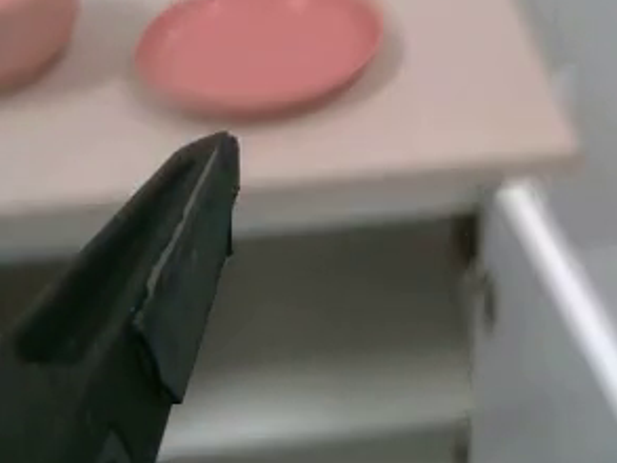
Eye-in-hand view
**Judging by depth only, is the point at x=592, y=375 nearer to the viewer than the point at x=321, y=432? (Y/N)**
Y.

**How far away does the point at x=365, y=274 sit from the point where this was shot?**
77.6 cm.

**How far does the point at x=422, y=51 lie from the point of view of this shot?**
46.2 cm.

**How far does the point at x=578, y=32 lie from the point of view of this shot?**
90.9 cm.

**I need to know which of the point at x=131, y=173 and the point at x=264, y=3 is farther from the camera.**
The point at x=264, y=3.

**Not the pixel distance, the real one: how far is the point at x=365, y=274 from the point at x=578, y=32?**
47.7 cm.

